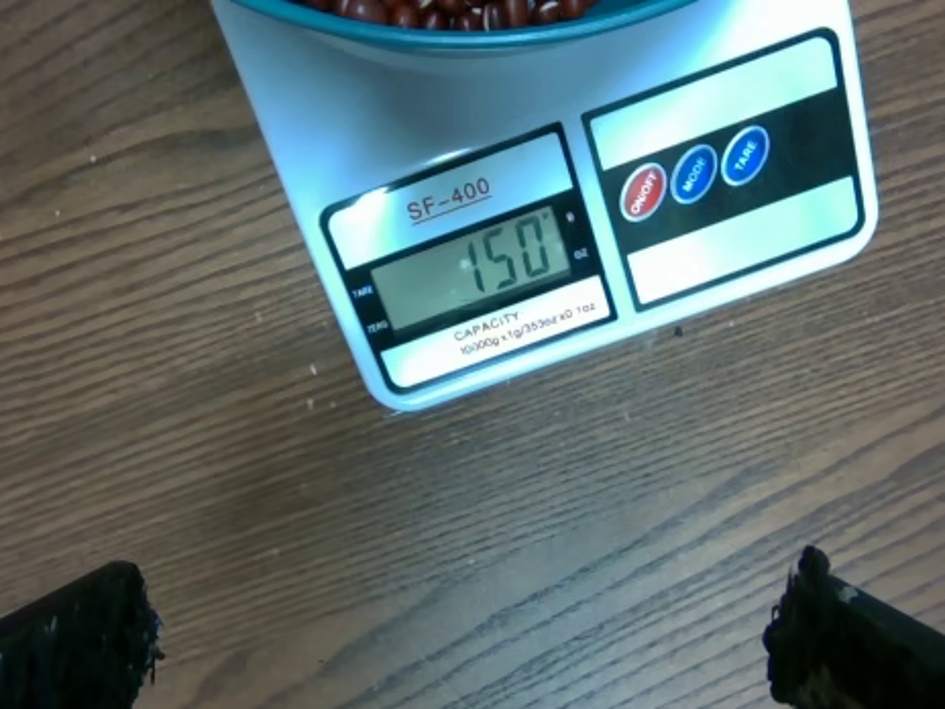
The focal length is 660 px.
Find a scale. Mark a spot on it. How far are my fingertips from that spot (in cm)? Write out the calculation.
Where the fingertips would meet: at (471, 602), depth ~ 9.5 cm
Scale: at (552, 194), depth ~ 17.7 cm
Ahead = object depth - fingertip depth = 17.7 - 9.5 = 8.2 cm
Right of the fingertips ~ 2.1 cm
Down from the fingertips ~ -8.0 cm
Straight-line distance = sqrt(ahead**2 + right**2 + down**2) = sqrt(8.2**2 + 2.1**2 + (-8.0)**2) = 11.6 cm
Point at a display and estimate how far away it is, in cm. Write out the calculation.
Position in the image: (508, 255)
Edges: (384, 301), (561, 238)
Size in pixels = sqrt((561 - 384)**2 + (301 - 238)**2) = 188 px
Actual size ~ 5.1 cm
Depth = focal length * actual size / size in pixels = 660 * 5.1 / 188 = 17.9 cm
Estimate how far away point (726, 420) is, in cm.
21.0
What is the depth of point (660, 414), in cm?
20.9
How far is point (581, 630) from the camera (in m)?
0.223
